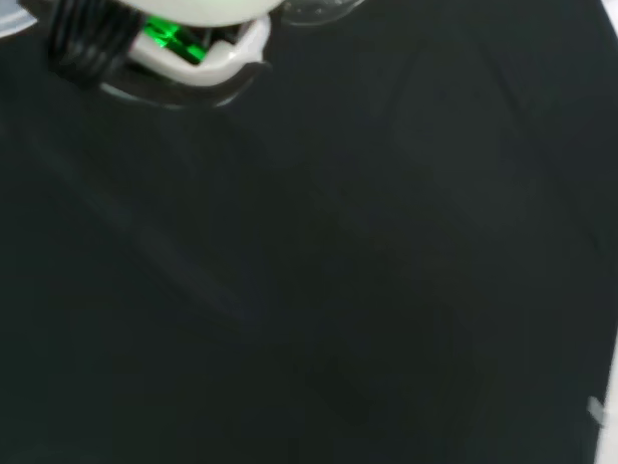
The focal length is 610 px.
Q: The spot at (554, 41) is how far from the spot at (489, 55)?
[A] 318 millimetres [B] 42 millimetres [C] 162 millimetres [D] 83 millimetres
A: C
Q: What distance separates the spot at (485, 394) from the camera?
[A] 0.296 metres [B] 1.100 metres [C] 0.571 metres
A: C
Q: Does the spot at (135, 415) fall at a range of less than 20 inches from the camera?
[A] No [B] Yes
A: B
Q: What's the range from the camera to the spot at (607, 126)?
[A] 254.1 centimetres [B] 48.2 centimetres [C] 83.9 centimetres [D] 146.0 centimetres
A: C
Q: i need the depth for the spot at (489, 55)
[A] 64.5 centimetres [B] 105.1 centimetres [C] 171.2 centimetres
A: A
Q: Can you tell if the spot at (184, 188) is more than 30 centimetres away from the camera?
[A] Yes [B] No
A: A
